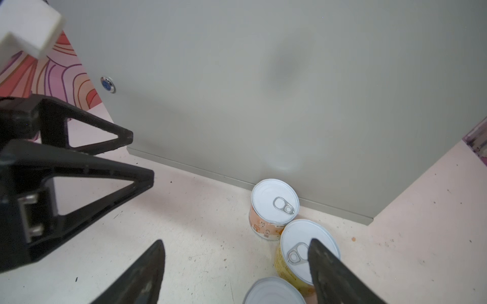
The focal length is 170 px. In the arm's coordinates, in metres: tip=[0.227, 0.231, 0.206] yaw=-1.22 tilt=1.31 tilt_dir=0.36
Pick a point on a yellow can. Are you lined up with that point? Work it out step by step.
Yellow can: pixel (301, 230)
Where the gripper would land if it went straight down: below the picture
Error right in the picture: about 0.094 m
Error up in the picture: about 0.071 m
Picture right, in the arm's axes = (cos(yaw), sin(yaw)) = (cos(-1.22), sin(-1.22)) = (0.344, -0.939)
Picture up, in the arm's axes = (-sin(yaw), cos(yaw)) = (0.939, 0.344)
Move = error right * picture right + error up * picture up = 0.094 * (0.344, -0.939) + 0.071 * (0.939, 0.344) = (0.099, -0.064) m
Target = tip + move = (0.227, 0.231) + (0.099, -0.064) = (0.326, 0.167) m
Distance to move = sqrt(0.099^2 + (-0.064)^2) = 0.118 m
Lined up (within 0.02 m)? 0.118 >= 0.02, so no
